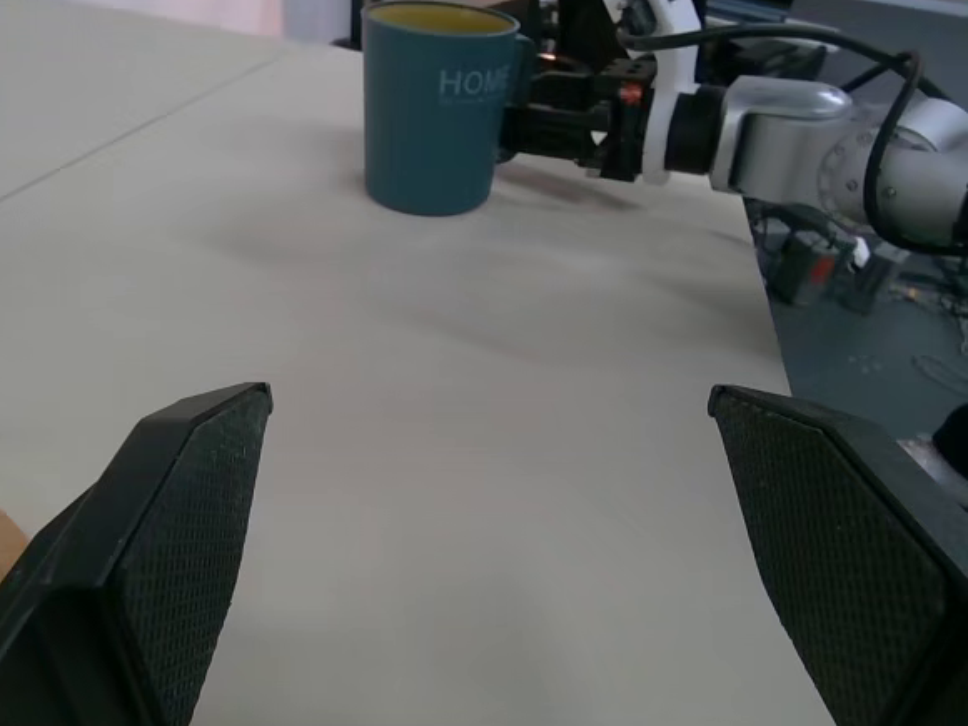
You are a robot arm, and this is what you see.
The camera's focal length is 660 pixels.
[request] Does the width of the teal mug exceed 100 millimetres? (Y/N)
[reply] N
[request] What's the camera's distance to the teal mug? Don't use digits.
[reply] three hundred twenty-two millimetres
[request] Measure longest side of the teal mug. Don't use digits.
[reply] one hundred twenty millimetres
